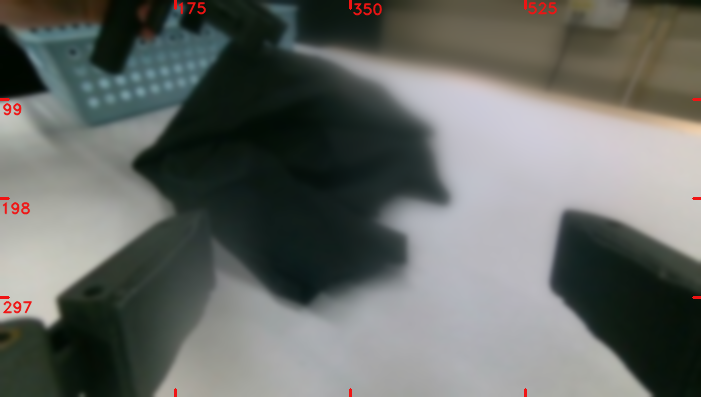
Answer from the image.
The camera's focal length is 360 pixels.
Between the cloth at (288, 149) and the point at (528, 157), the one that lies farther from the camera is the point at (528, 157).
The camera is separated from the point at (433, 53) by 157.7cm.
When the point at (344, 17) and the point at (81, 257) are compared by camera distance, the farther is the point at (344, 17).
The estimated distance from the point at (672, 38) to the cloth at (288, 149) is 140.4cm.
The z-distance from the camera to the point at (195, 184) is 22.1cm.
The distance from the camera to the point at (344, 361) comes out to 15.5cm.
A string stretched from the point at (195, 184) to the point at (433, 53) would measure 156.8cm.
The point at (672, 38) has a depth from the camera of 109.1cm.
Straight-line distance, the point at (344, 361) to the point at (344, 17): 125.0cm.
